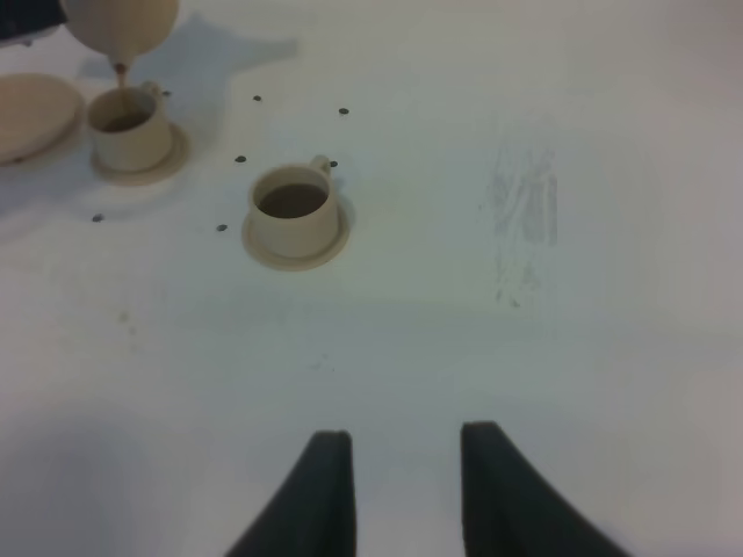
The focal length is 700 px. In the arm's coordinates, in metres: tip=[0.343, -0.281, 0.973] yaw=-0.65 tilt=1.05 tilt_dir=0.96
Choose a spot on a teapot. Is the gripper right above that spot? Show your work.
Teapot: pixel (120, 27)
Where the gripper would land: below the image
Error right in the image ~ -0.179 m
Error up in the image ~ 0.374 m
Image right, in the arm's axes = (cos(yaw), sin(yaw)) = (cos(-0.65), sin(-0.65)) = (0.796, -0.605)
Image up, in the arm's axes = (-sin(yaw), cos(yaw)) = (0.605, 0.796)
Move = error right * image right + error up * image up = -0.179 * (0.796, -0.605) + 0.374 * (0.605, 0.796) = (0.084, 0.406) m
Target = tip + move = (0.343, -0.281) + (0.084, 0.406) = (0.427, 0.125) m
Distance to move = sqrt(0.084**2 + 0.406**2) = 0.415 m
Lined up (within 0.02 m)? 0.415 >= 0.02, so no
